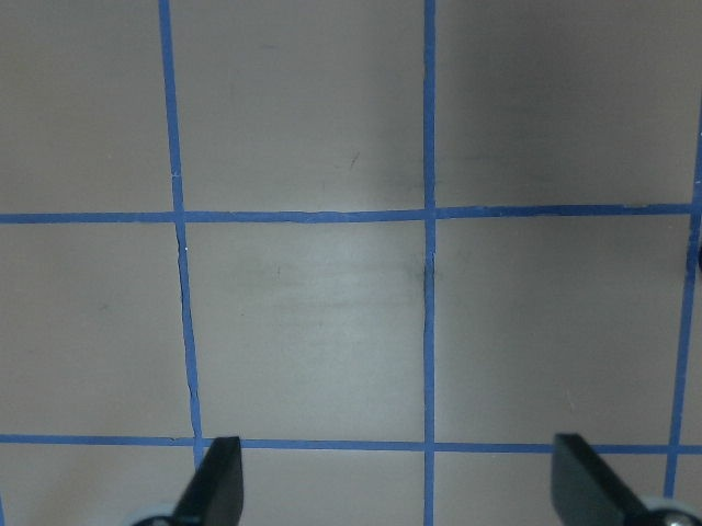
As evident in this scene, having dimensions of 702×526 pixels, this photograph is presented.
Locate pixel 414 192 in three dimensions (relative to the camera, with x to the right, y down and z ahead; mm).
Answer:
(54, -65, 474)

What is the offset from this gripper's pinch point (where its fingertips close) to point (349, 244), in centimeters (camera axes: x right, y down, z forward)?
(-1.8, -7.5, 32.7)

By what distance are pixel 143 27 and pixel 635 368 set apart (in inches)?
22.23

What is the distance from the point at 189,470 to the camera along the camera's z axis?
542mm

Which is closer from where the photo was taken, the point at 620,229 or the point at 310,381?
the point at 620,229

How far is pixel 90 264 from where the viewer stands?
0.508 m

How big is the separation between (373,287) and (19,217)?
36.0 cm

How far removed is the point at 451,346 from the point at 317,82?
0.281 meters

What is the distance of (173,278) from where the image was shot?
505 millimetres

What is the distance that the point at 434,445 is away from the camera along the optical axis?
1.699 ft

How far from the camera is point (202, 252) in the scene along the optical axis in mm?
498

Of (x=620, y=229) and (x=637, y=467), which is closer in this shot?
(x=620, y=229)

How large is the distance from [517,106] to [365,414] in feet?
1.084

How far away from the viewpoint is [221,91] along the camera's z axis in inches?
18.48

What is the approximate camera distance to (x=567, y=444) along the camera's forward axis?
137 millimetres

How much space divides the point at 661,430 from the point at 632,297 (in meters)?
0.141

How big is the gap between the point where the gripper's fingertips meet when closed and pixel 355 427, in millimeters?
377

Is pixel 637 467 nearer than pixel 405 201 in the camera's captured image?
No

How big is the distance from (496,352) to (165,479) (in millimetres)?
376

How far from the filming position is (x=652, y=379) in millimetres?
491

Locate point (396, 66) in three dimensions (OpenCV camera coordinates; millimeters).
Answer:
(37, -176, 455)

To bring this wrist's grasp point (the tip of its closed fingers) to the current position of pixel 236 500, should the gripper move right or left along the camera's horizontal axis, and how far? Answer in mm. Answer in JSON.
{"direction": "left", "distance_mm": 45}

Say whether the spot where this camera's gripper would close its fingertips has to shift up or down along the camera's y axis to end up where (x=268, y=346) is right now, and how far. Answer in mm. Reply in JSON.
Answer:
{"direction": "down", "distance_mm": 27}

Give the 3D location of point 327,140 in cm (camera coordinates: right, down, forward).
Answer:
(-2.6, -11.3, 47.1)

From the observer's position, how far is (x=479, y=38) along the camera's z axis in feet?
1.465
